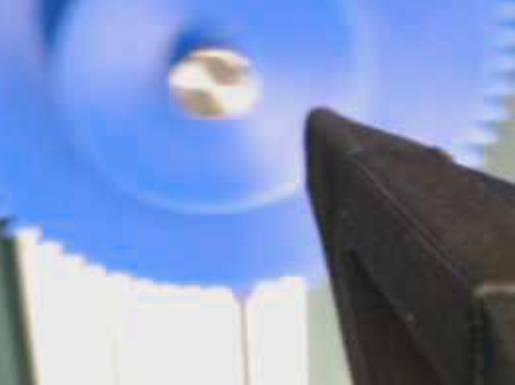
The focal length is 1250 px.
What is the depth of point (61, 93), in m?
0.209
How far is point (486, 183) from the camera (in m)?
0.121
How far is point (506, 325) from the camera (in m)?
0.089
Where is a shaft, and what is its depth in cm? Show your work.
Pixel: (213, 81)
Endpoints: (170, 84), (258, 84)
Span in the image = 258 - 170 = 88 px
Real span ~ 1.4 cm
Depth = focal length * real span / span in the image = 1250 * 1.4 / 88 = 19.9 cm
